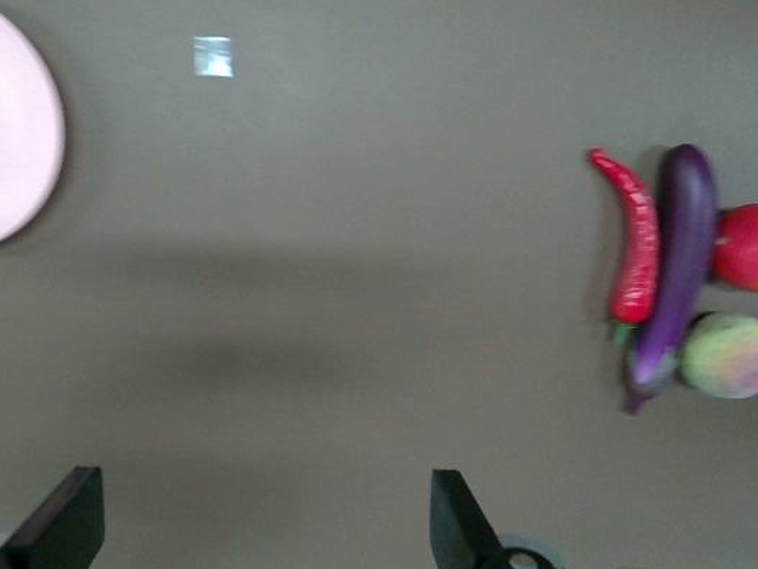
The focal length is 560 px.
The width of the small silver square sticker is 3.0cm.
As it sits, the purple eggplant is 3.4cm tall.
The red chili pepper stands 2.0cm high.
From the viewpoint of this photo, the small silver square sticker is 44.1cm away.
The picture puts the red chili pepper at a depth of 49.5cm.
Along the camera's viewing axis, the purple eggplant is 47.2cm out.
